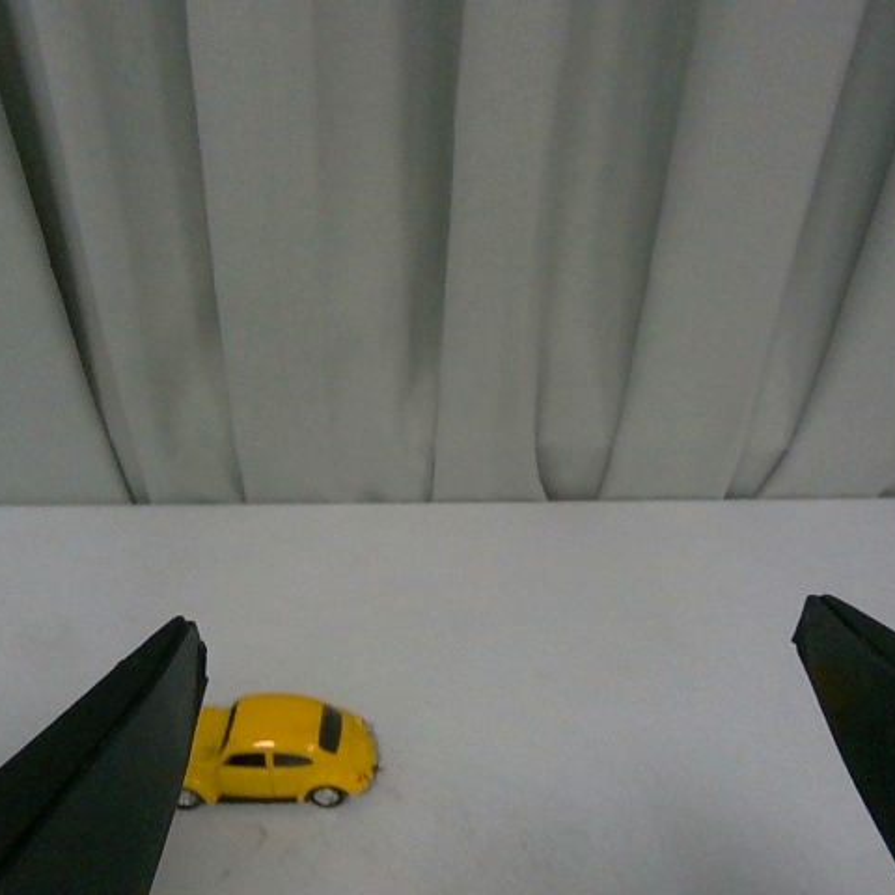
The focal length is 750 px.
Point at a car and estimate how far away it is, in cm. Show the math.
Pixel: (278, 746)
Edges: (276, 694), (278, 800)
Size in the image = √((278 − 276)² + (800 − 694)²) = 106 px
Physical size ≈ 4.8 cm
Distance from the camera = focal length × physical size / size in the image = 750 × 4.8 / 106 = 34.0 cm
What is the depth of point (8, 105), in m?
0.42
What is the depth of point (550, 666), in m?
0.43
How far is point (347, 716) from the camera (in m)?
0.37
